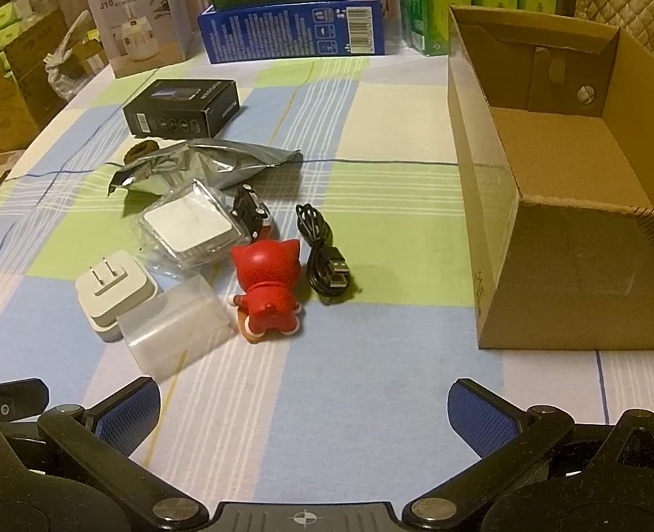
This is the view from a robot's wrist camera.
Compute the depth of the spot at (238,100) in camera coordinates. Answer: Approx. 52.7 cm.
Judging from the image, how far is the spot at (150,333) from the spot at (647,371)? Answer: Approx. 35.9 cm.
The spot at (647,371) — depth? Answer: Approx. 25.3 cm.
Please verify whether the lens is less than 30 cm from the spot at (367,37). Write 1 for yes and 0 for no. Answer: 0
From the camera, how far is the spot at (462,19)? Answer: Approx. 40.8 cm.
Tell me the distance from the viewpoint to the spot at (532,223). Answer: Approx. 19.8 cm.
